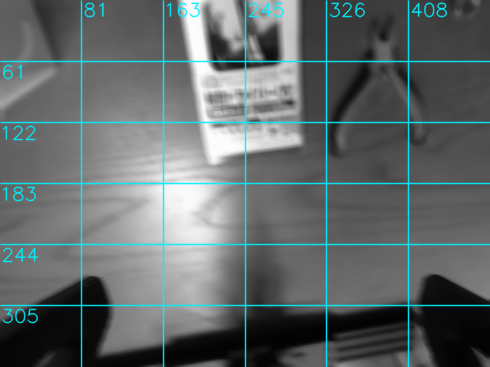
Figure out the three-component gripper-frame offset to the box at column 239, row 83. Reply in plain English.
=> I'd say 0.5 in left, 1.5 in up and 6.7 in forward.
